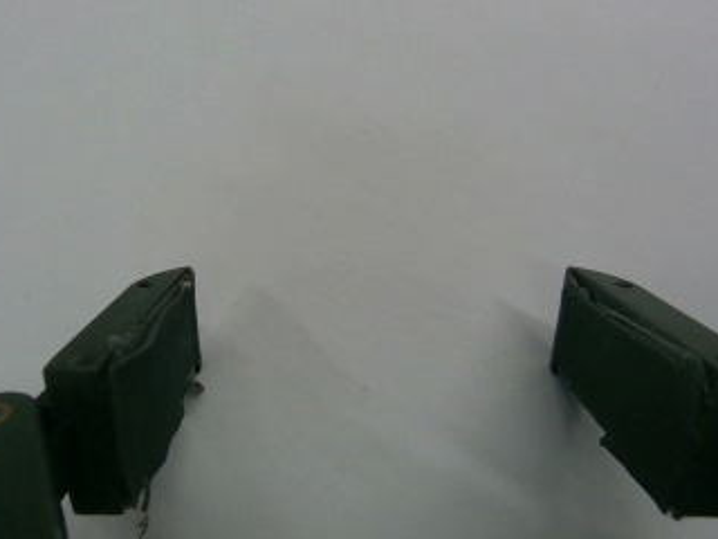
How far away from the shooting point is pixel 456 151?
135mm

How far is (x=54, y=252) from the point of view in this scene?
114mm

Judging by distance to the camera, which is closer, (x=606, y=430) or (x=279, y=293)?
(x=606, y=430)

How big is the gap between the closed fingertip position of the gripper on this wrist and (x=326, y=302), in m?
0.011

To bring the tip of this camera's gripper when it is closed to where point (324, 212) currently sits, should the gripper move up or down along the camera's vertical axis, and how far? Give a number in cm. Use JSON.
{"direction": "up", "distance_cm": 2.1}

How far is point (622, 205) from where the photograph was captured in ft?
0.422

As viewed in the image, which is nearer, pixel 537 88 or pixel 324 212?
pixel 324 212

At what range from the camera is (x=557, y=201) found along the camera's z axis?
0.420ft

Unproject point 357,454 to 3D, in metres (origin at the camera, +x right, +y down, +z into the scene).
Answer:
(0.000, 0.036, 0.095)

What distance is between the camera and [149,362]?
0.223 ft

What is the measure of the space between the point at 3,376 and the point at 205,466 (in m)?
0.048

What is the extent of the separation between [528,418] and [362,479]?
1.41 inches

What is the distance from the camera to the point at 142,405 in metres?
0.066

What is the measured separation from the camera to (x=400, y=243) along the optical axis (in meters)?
0.119

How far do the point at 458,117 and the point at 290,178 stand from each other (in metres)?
0.052

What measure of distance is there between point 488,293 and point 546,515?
0.046 metres

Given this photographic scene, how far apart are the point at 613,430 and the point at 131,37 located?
0.170 m

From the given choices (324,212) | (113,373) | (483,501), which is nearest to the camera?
(113,373)

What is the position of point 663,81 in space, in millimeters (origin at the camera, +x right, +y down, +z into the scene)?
(93, -58, 153)

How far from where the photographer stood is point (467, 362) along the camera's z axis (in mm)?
106

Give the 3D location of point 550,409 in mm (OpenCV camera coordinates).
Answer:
(39, 29, 102)

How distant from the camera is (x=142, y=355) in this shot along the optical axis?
0.066 metres

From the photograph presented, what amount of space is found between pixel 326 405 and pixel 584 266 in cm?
7.0

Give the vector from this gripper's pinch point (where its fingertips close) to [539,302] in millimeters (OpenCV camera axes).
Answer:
(38, 1, 1)

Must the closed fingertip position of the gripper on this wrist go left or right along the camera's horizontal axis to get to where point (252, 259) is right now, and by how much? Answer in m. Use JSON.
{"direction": "left", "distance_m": 0.029}

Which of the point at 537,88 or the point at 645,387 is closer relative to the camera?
the point at 645,387

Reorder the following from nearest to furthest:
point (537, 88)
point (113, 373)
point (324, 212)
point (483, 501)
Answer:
point (113, 373), point (483, 501), point (324, 212), point (537, 88)
